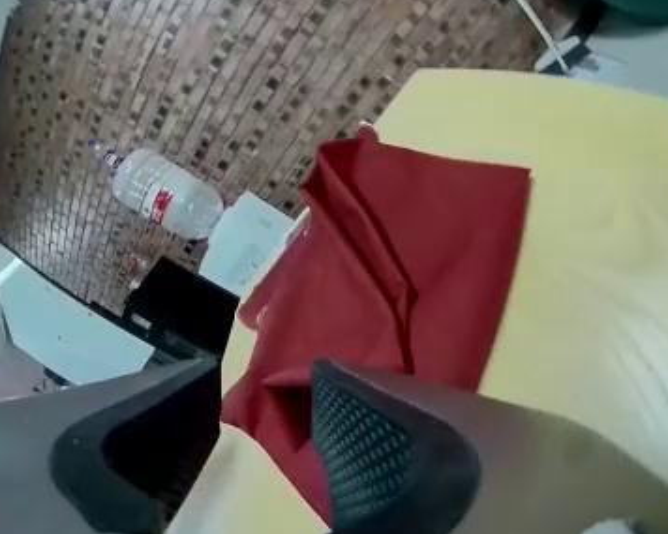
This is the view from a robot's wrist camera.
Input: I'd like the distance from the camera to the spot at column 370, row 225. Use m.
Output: 0.24 m.
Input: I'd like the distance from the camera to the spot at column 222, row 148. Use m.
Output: 1.09 m.
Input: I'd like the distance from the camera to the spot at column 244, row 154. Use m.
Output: 1.12 m.
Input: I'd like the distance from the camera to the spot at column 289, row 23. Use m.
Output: 0.82 m.
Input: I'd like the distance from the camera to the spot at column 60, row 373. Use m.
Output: 1.31 m.
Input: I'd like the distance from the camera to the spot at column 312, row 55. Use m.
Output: 0.90 m.
